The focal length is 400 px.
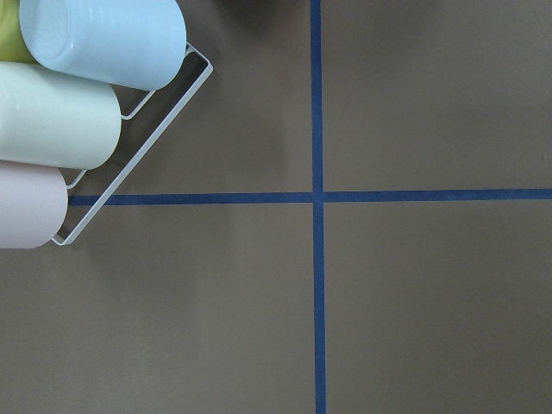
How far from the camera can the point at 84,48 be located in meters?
0.242

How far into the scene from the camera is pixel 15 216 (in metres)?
0.270

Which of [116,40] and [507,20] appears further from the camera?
[507,20]

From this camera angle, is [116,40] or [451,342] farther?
[451,342]

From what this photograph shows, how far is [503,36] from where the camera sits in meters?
0.367

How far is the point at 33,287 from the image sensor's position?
0.395 m

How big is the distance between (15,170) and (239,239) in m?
0.188

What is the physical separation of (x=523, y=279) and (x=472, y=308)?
0.053m

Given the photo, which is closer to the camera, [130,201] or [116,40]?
[116,40]

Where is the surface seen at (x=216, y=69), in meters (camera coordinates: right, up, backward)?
(-0.057, 0.134, -0.384)

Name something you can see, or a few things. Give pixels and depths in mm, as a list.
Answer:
- rack [143, 149]: 385 mm

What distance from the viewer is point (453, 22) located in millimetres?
369

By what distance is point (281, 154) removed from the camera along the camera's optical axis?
38.0 cm

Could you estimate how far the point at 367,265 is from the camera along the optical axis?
1.229ft

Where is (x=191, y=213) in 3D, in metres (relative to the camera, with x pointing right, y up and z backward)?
(-0.081, -0.004, -0.385)

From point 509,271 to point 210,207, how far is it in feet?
0.927

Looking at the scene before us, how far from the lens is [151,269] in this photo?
388mm

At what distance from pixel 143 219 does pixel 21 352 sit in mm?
182
